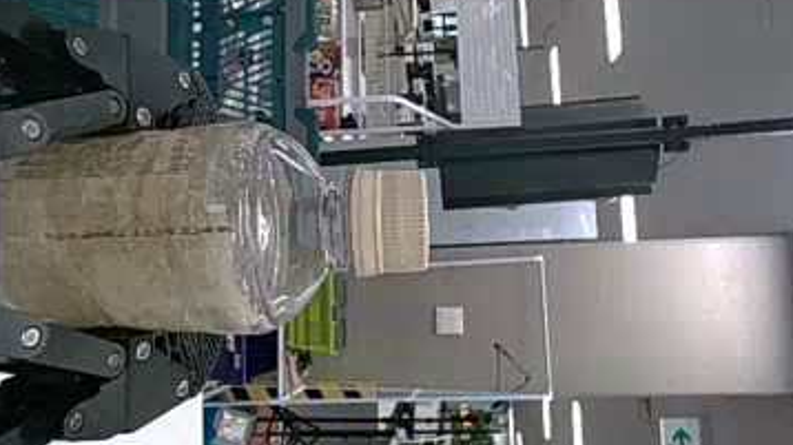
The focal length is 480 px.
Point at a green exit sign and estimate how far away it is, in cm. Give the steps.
Location: (683, 437)
Opposite edges: (661, 437), (701, 437)
Size in pixels = 701 - 661 = 40 px
Physical size ≈ 24.1 cm
Distance from the camera = focal length * physical size / size in pixels = 480 * 24.1 / 40 = 289.2 cm
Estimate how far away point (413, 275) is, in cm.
232.5
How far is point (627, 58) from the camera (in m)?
4.099
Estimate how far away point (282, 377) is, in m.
1.979
